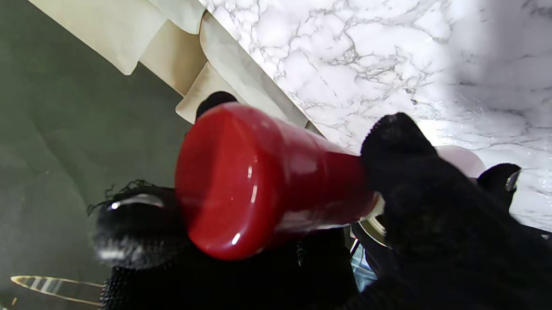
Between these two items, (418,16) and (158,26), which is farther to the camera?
(158,26)

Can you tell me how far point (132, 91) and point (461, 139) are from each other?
0.610 m

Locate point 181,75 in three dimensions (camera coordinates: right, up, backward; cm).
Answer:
(-22.1, 18.7, -58.7)

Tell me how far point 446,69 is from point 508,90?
6.5cm

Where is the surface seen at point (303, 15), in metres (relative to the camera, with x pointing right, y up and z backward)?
(0.036, 0.187, -0.346)

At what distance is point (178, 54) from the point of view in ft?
1.868

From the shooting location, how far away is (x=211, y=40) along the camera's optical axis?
1.949ft

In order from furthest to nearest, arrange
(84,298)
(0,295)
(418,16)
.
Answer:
(84,298), (0,295), (418,16)

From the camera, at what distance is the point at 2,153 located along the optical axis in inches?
15.36

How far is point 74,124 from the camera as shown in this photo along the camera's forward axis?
45.7 cm

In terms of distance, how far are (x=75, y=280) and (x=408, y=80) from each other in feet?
2.441

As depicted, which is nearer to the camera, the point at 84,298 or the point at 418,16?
the point at 418,16

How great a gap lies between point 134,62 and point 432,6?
50.9 cm

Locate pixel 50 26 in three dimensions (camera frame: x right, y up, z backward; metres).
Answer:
(-0.374, 0.214, -0.402)

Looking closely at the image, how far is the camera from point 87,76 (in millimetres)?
455

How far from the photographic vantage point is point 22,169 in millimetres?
414

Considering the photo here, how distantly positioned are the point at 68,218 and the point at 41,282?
0.142 m

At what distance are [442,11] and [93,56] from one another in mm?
538

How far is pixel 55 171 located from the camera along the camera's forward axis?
0.451 m

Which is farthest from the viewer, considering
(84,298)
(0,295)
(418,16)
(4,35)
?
(84,298)

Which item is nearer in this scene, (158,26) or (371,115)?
(371,115)

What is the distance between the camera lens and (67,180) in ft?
1.541

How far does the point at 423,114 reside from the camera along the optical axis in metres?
0.402
